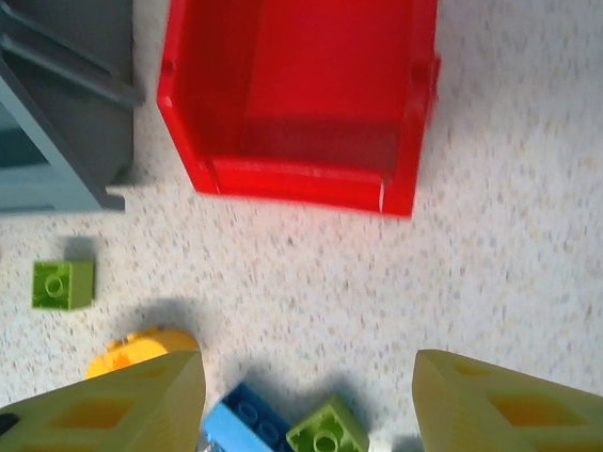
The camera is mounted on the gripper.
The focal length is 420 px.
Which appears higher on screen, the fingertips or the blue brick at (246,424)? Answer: the fingertips
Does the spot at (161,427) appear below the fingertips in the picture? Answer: yes
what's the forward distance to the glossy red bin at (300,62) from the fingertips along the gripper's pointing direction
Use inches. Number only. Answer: 7.9
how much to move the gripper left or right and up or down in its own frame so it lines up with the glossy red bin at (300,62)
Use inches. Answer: left 0.1, up 1.7
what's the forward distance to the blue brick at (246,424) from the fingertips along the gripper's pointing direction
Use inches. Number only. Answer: 3.3
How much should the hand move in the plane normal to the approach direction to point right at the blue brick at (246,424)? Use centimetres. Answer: left 3.2, down 12.8
